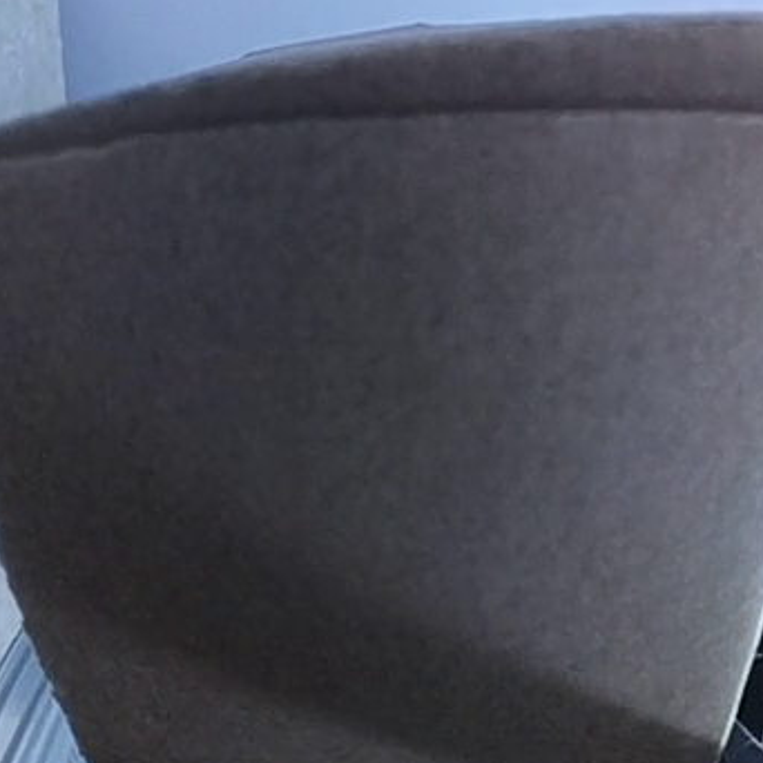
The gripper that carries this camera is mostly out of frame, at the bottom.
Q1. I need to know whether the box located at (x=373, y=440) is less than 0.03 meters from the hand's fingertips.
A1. no

